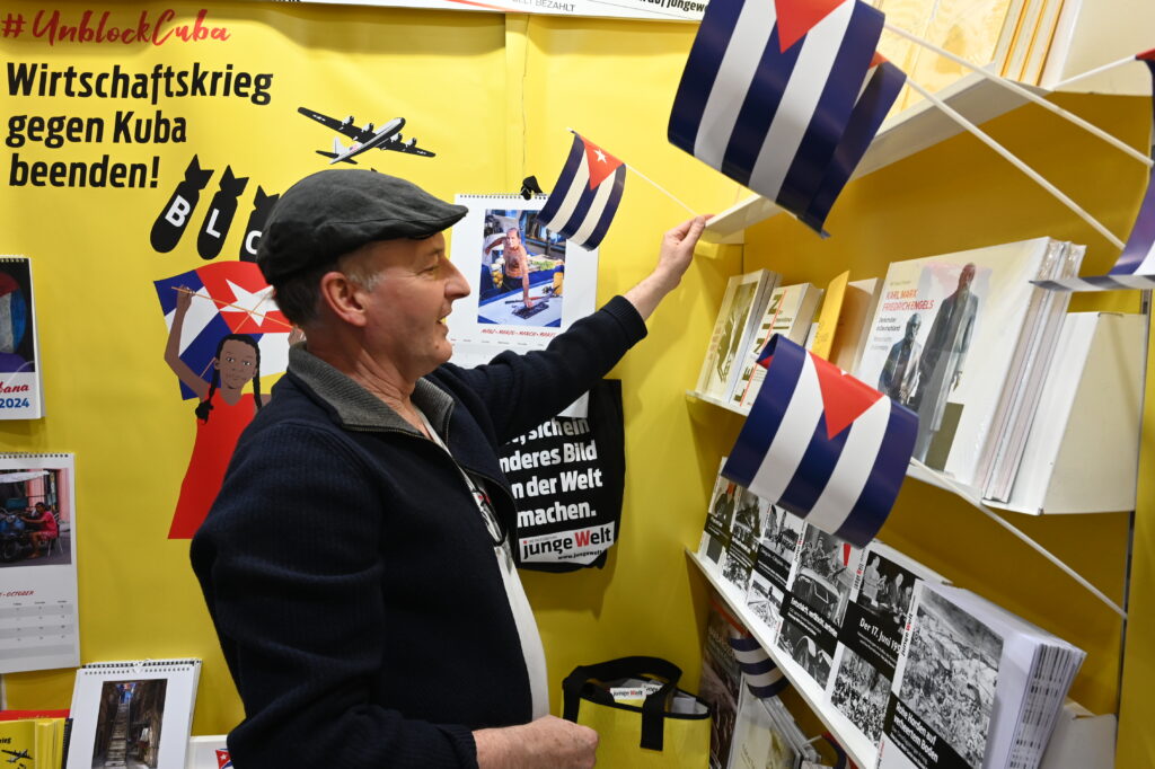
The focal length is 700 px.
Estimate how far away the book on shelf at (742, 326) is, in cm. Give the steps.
Edges: (760, 269), (705, 396)
Real span: about 39.1 cm
Span in pixels = sqrt((760 - 705)^2 + (396 - 269)^2) = 138 px
Distance = focal length * real span / span in pixels = 700 * 39.1 / 138 = 198.3 cm
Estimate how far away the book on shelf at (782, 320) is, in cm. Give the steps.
Edges: (797, 283), (746, 410)
Real span: about 33.5 cm
Span in pixels = sqrt((797 - 746)^2 + (410 - 283)^2) = 137 px
Distance = focal length * real span / span in pixels = 700 * 33.5 / 137 = 171.2 cm
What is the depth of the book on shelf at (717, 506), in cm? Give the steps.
Edges: (726, 459), (704, 558)
Real span: about 30.7 cm
Span in pixels = sqrt((726 - 704)^2 + (558 - 459)^2) = 101 px
Distance = focal length * real span / span in pixels = 700 * 30.7 / 101 = 212.8 cm
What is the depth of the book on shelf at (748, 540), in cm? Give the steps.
Edges: (755, 495), (735, 586)
Real span: about 25.5 cm
Span in pixels = sqrt((755 - 735)^2 + (586 - 495)^2) = 93 px
Distance = focal length * real span / span in pixels = 700 * 25.5 / 93 = 191.9 cm
